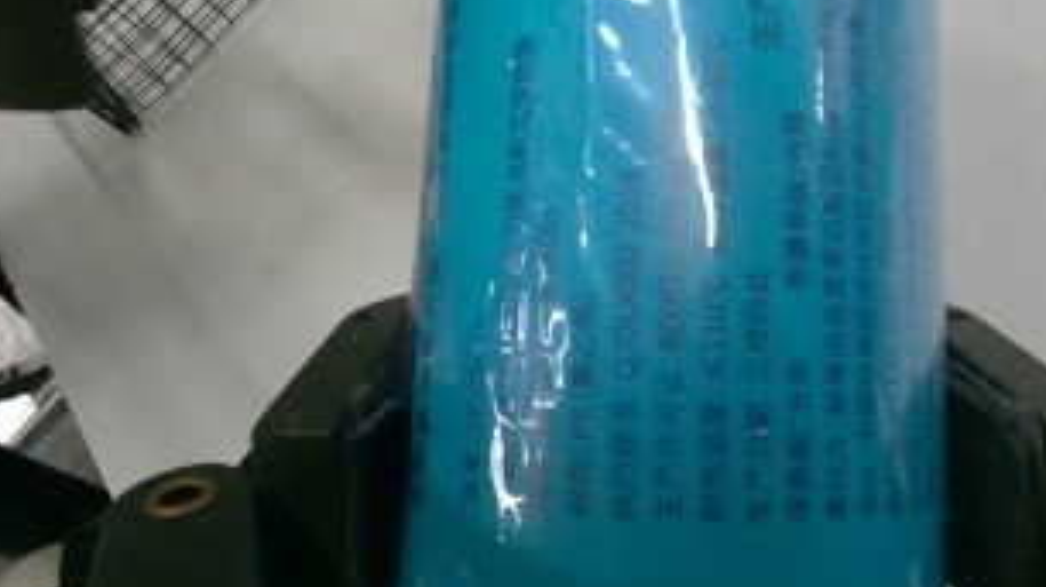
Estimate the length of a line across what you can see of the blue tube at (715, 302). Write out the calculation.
Real size ≈ 5.1 cm
Edge pixels: (416, 302), (941, 302)
Size in the image = 941 − 416 = 525 px
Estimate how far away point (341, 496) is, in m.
0.069
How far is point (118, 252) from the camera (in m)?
0.279
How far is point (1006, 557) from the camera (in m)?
0.072
